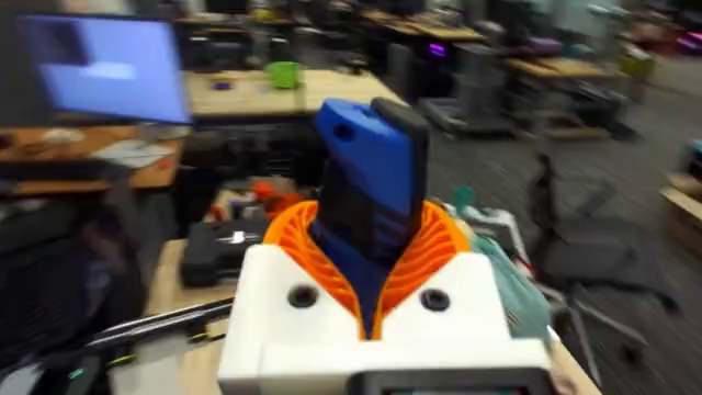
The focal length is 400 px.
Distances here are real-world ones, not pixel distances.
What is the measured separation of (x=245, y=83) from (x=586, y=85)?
3972 mm

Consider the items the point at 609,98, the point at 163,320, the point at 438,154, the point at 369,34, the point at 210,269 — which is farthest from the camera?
the point at 369,34

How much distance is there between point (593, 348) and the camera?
1.923 meters

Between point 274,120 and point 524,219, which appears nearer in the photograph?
point 274,120

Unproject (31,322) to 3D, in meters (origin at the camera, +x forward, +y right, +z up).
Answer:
(0.739, -0.599, -0.242)

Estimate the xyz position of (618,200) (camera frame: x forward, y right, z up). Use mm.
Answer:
(3288, 2153, -73)

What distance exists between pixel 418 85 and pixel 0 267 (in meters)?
5.024

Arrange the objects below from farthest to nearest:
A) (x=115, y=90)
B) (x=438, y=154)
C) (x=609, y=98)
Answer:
(x=609, y=98)
(x=438, y=154)
(x=115, y=90)

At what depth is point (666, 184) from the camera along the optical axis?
11.733ft

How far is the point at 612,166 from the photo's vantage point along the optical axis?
3877 millimetres

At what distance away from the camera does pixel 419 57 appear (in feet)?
17.057

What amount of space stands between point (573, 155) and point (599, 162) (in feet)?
0.817

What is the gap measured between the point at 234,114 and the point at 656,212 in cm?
321.4

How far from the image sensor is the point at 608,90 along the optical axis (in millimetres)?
4742

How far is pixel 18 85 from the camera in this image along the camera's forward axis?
97.94 inches

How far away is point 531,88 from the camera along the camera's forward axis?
445.7cm

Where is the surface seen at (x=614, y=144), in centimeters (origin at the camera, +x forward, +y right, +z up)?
(443.7, 286.9, 52.3)

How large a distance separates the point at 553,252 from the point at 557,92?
11.058 feet

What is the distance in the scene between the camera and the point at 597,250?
1756 mm

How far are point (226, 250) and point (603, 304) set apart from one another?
2153 mm

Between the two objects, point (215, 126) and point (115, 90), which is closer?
point (115, 90)

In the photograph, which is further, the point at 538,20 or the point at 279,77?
the point at 538,20

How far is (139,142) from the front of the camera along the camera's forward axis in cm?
177.5
